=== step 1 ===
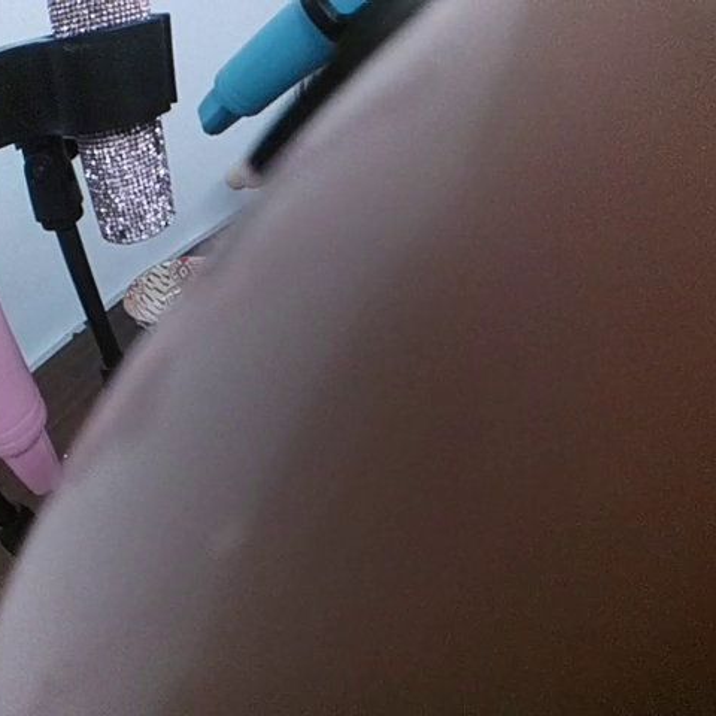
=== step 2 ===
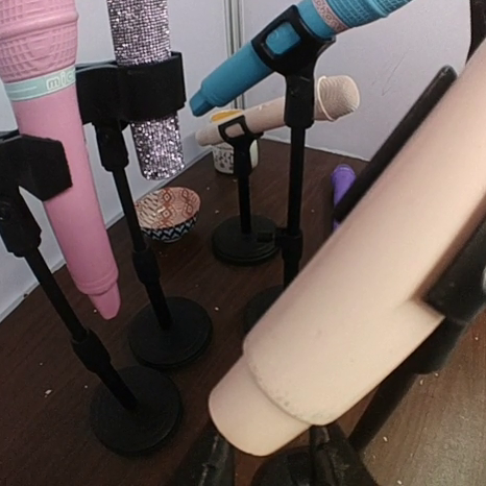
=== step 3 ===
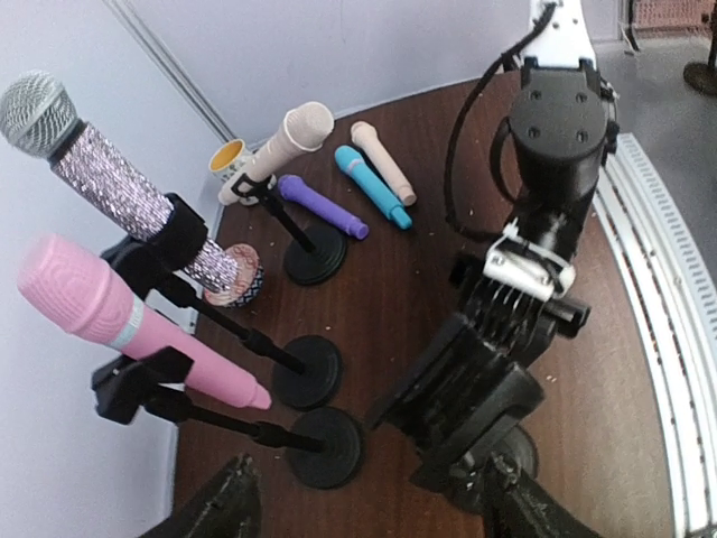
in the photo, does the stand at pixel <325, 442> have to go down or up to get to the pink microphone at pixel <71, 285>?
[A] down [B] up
B
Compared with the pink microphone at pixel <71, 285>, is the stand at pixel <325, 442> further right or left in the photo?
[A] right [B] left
A
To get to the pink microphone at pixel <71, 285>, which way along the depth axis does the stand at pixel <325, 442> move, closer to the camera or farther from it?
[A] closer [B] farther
A
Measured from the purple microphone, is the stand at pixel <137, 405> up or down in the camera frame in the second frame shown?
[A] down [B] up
A
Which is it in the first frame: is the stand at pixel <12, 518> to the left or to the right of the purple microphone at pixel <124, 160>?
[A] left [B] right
A
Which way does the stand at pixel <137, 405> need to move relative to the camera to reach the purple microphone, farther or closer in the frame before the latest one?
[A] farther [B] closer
B
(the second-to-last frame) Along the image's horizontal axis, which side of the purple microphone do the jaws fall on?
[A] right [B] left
A
